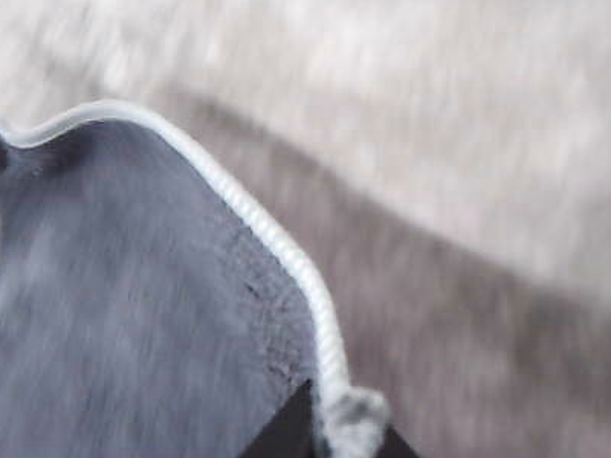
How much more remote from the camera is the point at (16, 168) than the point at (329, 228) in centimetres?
~12.2 cm

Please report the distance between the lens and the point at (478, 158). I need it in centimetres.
~14.4 cm

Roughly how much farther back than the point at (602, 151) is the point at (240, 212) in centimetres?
~5.9 cm

